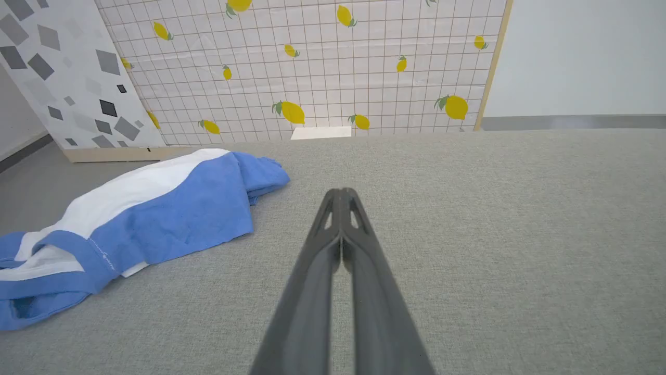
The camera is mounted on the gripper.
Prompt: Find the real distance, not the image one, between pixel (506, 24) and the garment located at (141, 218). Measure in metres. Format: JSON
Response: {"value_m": 0.976}

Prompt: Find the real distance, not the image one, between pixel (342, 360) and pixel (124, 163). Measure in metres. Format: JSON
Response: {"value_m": 1.344}

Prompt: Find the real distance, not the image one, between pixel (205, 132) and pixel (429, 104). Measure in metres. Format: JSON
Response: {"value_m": 0.854}

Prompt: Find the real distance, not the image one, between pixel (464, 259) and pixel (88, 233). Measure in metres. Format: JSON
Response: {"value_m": 0.350}

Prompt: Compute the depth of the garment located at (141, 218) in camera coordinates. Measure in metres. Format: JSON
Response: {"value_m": 0.250}

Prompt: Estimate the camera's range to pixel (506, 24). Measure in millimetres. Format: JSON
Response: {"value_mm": 716}

